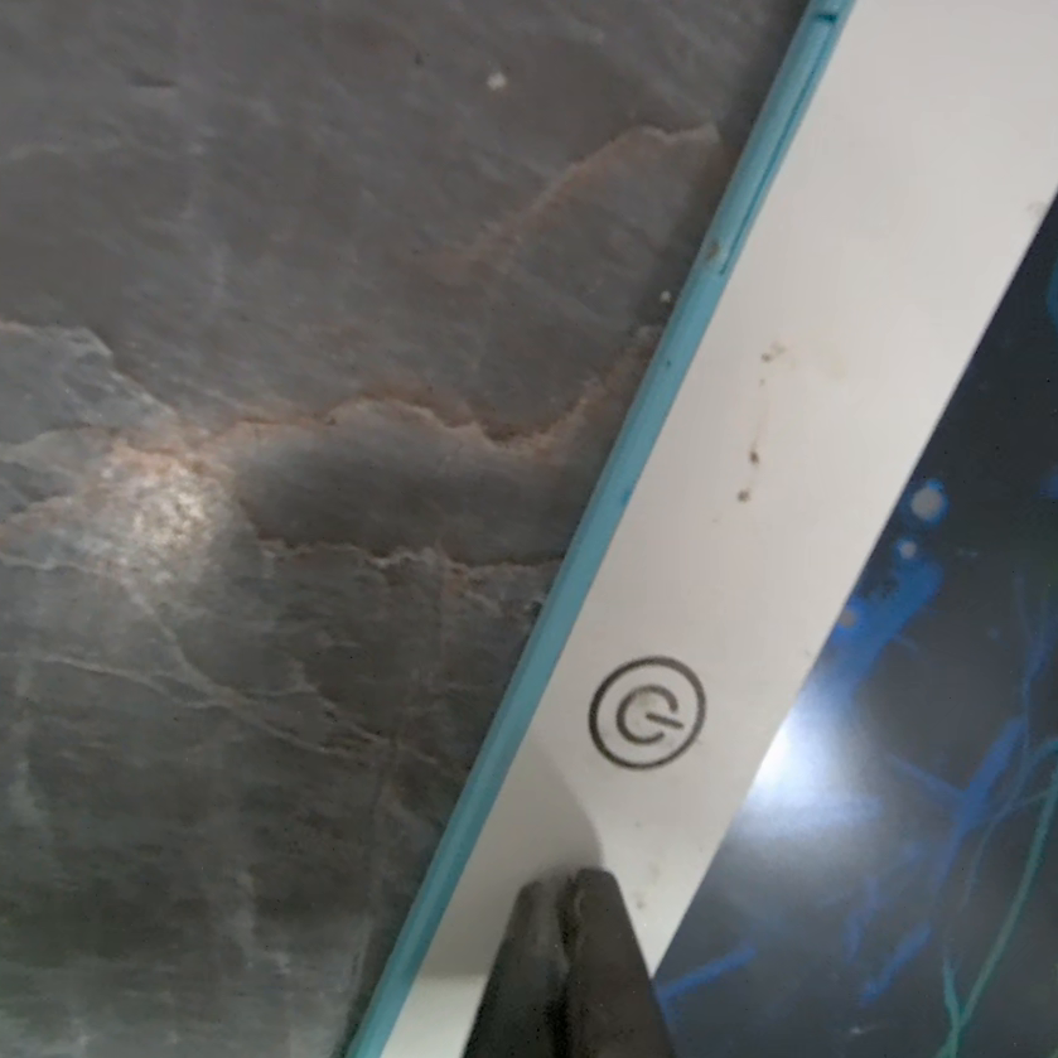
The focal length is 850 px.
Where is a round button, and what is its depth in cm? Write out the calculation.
Location: (646, 706)
Edge pixels: (604, 755), (691, 668)
Span in pixels = √((691 − 604)² + (755 − 668)²) = 123 px
Actual span ≈ 1.3 cm
Depth = focal length × actual span ÷ span in pixels = 850 × 1.3 ÷ 123 = 9.0 cm
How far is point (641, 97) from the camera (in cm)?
8.1
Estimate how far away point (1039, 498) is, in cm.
9.4
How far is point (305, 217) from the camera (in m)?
0.080
